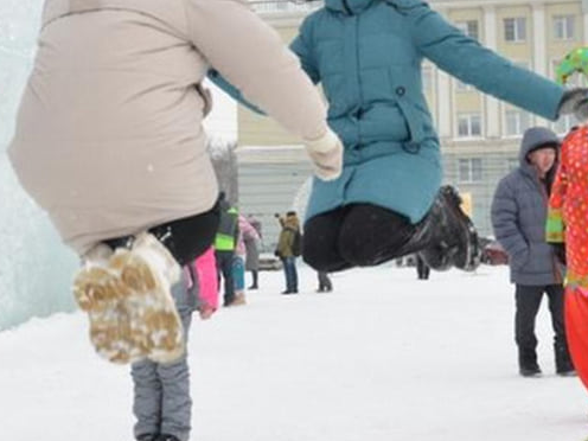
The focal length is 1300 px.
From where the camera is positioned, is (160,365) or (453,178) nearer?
(160,365)

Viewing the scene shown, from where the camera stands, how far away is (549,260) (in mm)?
10093

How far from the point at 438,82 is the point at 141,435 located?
5164 centimetres

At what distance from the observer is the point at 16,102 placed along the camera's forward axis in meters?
14.3

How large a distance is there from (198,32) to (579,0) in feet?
195

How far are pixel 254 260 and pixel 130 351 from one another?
24011 millimetres

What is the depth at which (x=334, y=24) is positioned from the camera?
518 cm

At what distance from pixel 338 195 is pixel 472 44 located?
76cm

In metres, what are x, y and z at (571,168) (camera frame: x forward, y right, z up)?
(8.01, 1.69, 0.31)

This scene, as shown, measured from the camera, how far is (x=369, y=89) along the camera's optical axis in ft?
16.6

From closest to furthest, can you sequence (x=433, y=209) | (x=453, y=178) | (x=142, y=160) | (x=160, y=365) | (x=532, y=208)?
(x=142, y=160), (x=433, y=209), (x=160, y=365), (x=532, y=208), (x=453, y=178)

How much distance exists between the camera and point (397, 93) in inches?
198

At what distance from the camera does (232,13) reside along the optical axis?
4.03 metres

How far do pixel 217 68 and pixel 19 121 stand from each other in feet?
2.12

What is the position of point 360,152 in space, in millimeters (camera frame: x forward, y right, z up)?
(4984, 255, 261)

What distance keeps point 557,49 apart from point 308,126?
193ft

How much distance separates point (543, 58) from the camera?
6049cm

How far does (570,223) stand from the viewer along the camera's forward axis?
26.3 ft

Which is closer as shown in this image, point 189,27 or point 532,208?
point 189,27

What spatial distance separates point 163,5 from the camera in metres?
3.96

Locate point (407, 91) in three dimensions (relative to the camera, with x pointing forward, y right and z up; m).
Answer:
(5.05, 0.44, 0.50)

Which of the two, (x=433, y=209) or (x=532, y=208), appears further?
(x=532, y=208)

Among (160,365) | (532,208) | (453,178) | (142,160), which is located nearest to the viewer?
(142,160)
